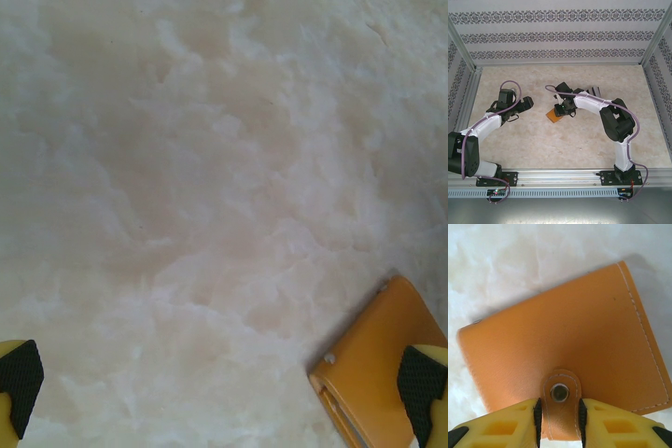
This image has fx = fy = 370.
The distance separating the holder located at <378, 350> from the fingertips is 18 centimeters.
